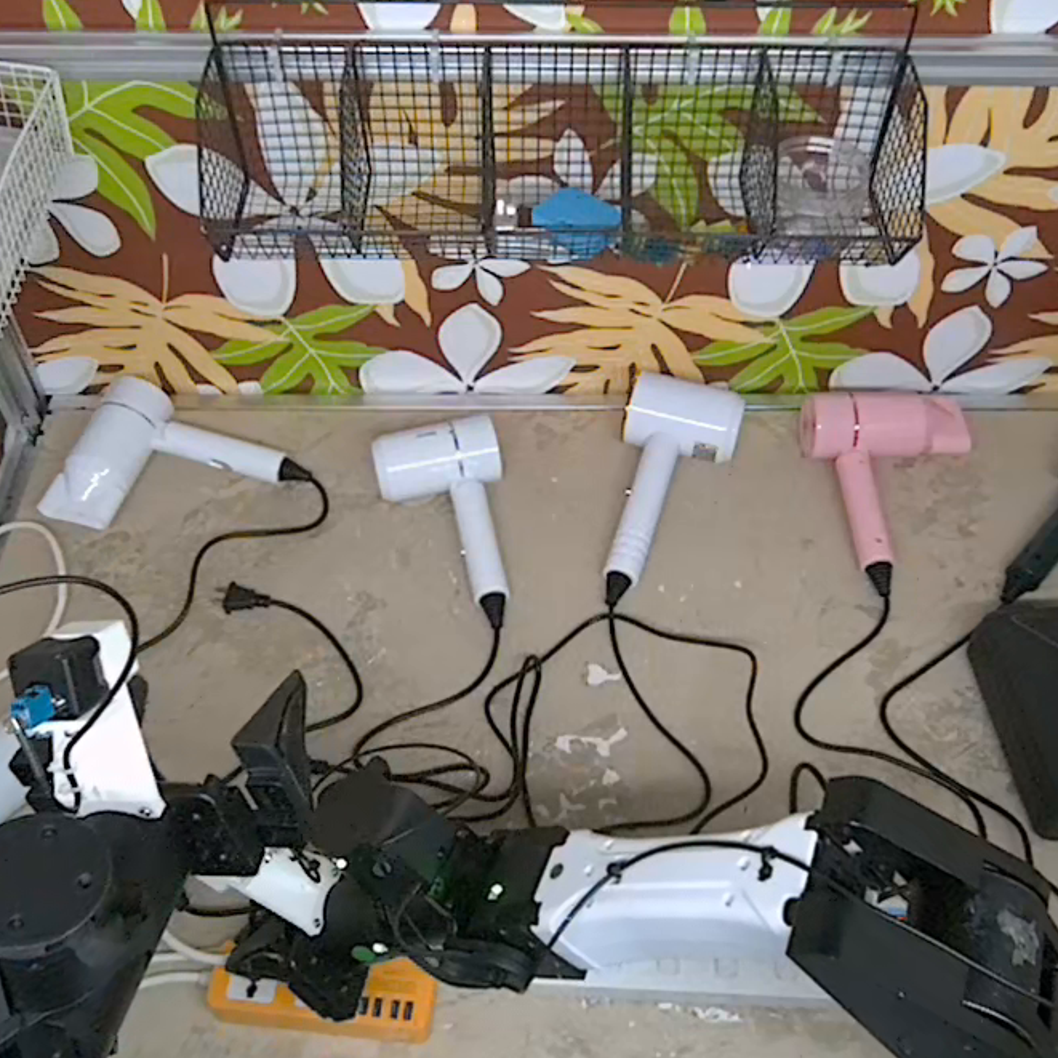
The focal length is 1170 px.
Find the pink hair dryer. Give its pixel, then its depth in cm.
(849, 429), 113.5 cm
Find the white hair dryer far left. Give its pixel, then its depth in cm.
(128, 423), 114.6 cm
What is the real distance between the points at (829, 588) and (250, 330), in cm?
63.3
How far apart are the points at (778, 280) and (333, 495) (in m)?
0.487
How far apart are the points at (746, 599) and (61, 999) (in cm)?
74.3
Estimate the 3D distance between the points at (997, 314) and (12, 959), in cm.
107.7
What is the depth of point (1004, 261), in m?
1.143
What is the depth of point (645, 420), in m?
1.138
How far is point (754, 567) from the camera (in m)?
1.097
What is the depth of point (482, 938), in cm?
66.2
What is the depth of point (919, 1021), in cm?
49.6
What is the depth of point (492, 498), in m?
1.126
